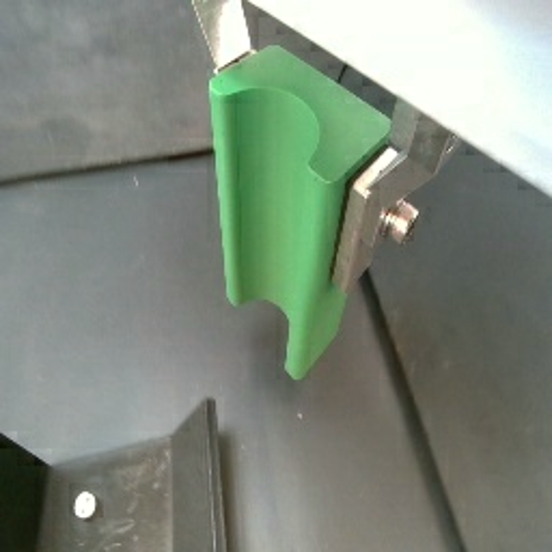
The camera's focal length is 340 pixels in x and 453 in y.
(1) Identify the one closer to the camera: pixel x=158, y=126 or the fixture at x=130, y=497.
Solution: The fixture at x=130, y=497, it seems.
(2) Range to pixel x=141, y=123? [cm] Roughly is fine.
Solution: Maybe 32 cm.
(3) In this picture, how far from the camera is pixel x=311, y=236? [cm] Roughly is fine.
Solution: Somewhere near 12 cm.
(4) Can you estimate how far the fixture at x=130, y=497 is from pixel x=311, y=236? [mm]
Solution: Estimated: 154 mm.
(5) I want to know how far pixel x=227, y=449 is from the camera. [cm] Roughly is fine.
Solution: Maybe 20 cm.
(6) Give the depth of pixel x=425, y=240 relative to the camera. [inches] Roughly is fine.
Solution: About 9 in from the camera.
